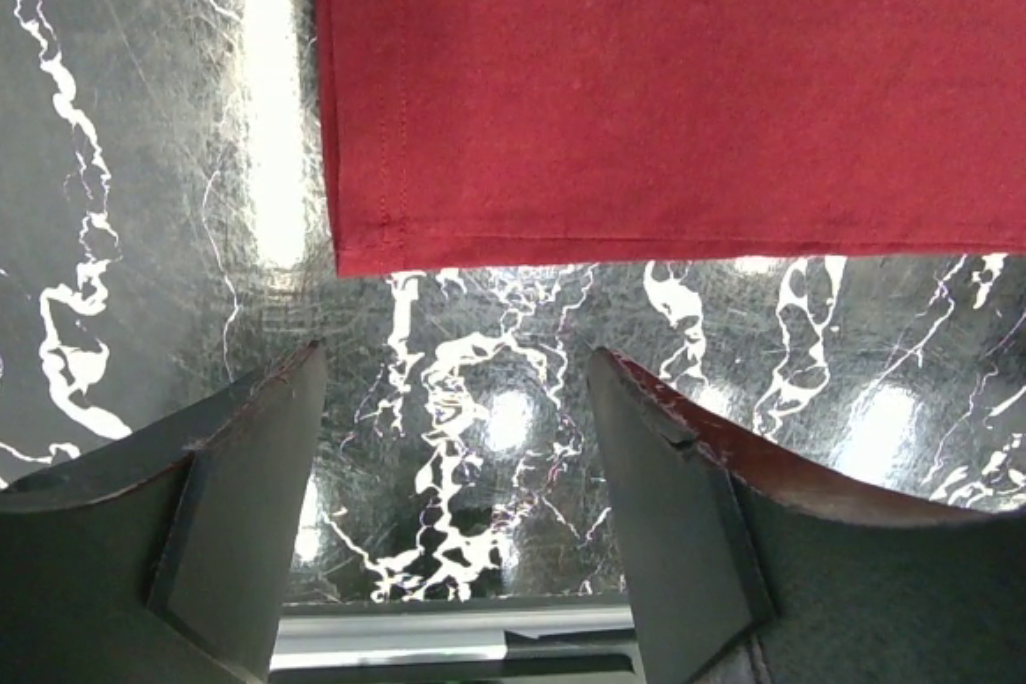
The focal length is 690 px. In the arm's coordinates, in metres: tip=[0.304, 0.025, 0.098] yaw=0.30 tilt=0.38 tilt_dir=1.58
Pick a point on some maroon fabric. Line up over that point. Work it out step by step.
Maroon fabric: at (600, 48)
Spot straight below the gripper: (428, 205)
Gap right in the image ≈ 0.052 m
Gap up in the image ≈ 0.050 m
Image right, in the arm's axes = (cos(yaw), sin(yaw)) = (cos(0.30), sin(0.30)) = (0.955, 0.296)
Image up, in the arm's axes = (-sin(yaw), cos(yaw)) = (-0.296, 0.955)
Move = gap right × image right + gap up × image up = 0.052 × (0.955, 0.296) + 0.050 × (-0.296, 0.955) = (0.035, 0.063) m
Target = tip + move = (0.304, 0.025) + (0.035, 0.063) = (0.339, 0.088) m
Length of the move = √(0.035² + 0.063²) = 0.072 m
Lined up already (within 0.02 m)? 0.072 ≥ 0.02, so no
